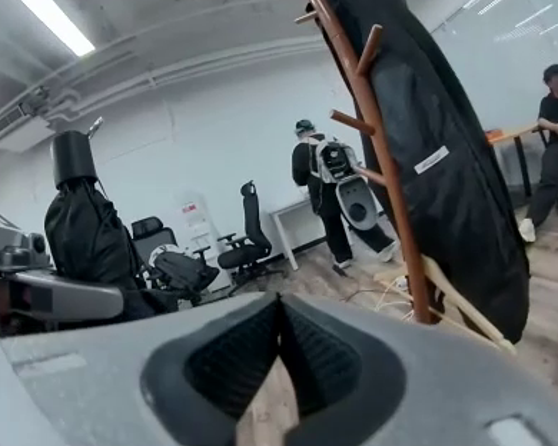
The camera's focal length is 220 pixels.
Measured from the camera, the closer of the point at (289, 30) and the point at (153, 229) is the point at (153, 229).
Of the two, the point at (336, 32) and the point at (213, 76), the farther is the point at (213, 76).
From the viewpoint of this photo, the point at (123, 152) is 9 ft away.
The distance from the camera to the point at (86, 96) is 7 ft.
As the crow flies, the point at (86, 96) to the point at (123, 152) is 3 ft.
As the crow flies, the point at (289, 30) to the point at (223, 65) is 5 ft.
